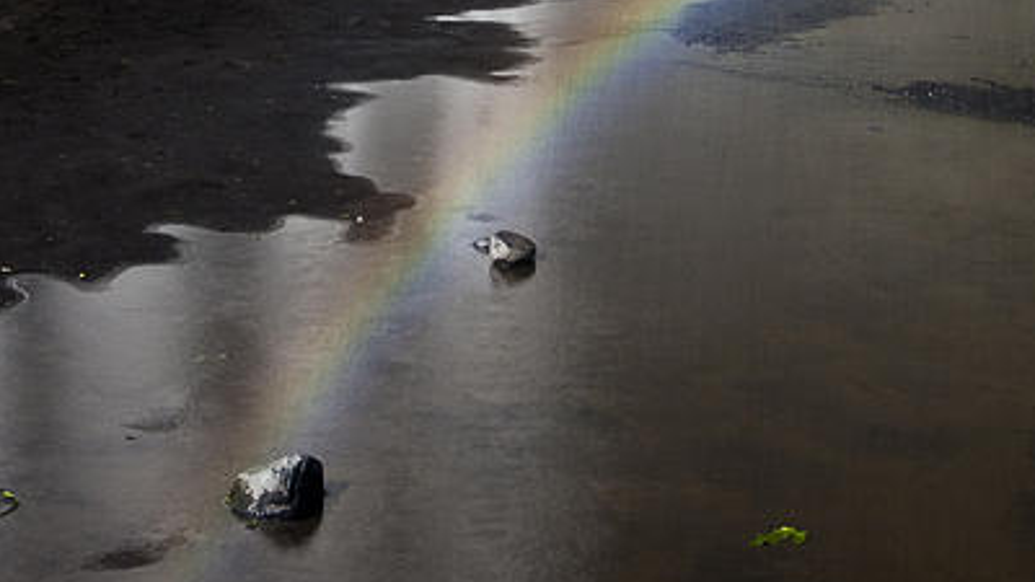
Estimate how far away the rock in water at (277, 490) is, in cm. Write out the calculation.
Edge pixels: (229, 491), (326, 491)
Physical size ≈ 29.1 cm
Apparent size = 326 - 229 = 97 px
Focal length ≈ 1710 px
Distance from the camera = focal length * physical size / apparent size = 1710 * 29.1 / 97 = 513.0 cm
